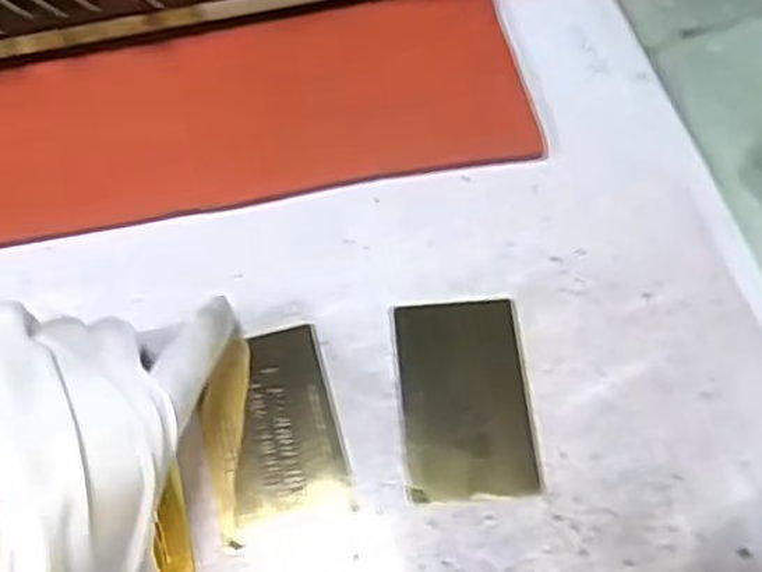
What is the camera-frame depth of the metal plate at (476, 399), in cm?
33.4
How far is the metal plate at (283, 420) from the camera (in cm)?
32.7
